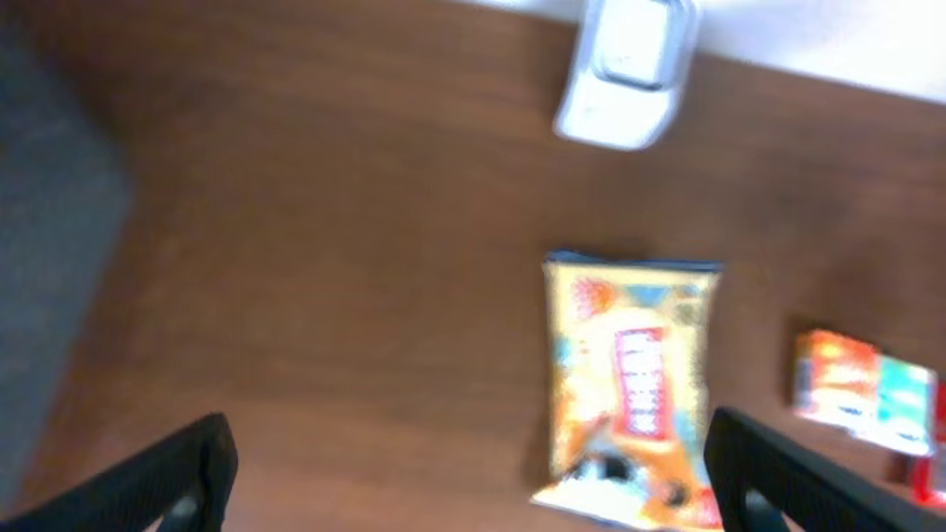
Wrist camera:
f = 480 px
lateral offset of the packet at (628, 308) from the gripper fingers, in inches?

5.2 right

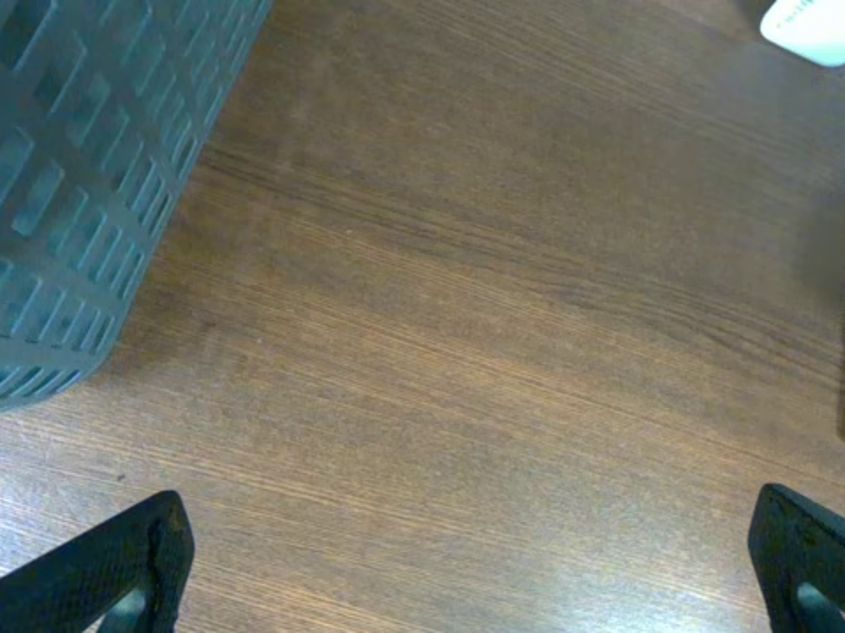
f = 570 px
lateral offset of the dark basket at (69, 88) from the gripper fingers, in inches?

5.2 left

